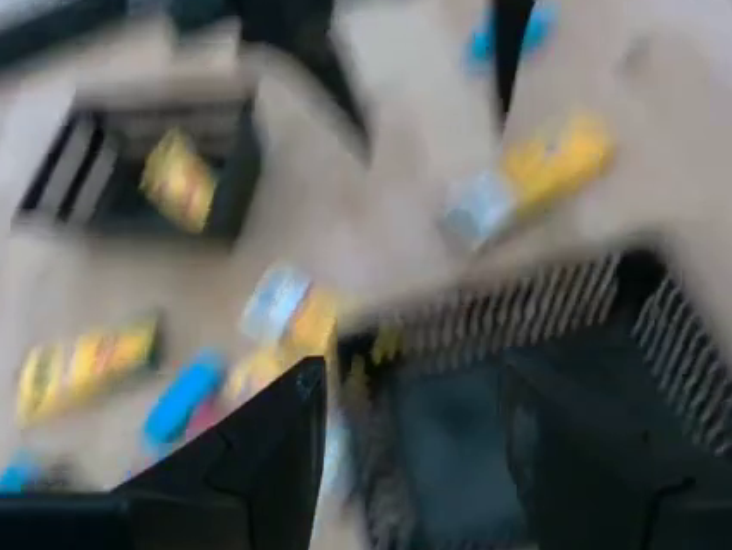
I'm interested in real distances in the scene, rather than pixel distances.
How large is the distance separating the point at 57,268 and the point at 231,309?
0.523 feet

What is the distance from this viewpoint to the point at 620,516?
2.54 inches

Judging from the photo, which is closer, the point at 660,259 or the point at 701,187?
the point at 660,259

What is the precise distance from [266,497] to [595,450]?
0.041 metres

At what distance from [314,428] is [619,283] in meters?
0.209

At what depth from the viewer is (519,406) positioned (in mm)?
93

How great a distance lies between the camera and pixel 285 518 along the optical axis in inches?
2.86

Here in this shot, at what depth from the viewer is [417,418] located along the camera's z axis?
0.924ft

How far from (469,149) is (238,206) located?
0.153m

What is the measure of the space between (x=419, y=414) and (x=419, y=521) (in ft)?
0.164

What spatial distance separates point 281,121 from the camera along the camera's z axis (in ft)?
1.356

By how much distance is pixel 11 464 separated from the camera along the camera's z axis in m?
0.332

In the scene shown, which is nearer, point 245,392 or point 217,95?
point 245,392

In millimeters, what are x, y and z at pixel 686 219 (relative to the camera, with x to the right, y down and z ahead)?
(167, -29, 293)

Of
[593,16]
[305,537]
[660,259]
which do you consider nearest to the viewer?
[305,537]

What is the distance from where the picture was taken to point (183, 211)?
0.367 metres

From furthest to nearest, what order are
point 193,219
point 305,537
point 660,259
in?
point 193,219 → point 660,259 → point 305,537

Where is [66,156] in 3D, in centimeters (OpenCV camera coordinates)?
(-21.9, -8.7, 40.0)

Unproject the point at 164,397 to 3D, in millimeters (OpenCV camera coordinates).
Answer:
(-116, 70, 317)

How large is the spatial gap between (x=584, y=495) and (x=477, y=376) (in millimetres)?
214

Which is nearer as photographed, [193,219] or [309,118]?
[193,219]

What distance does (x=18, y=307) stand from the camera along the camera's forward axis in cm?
40.0

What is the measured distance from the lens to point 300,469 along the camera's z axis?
81 mm
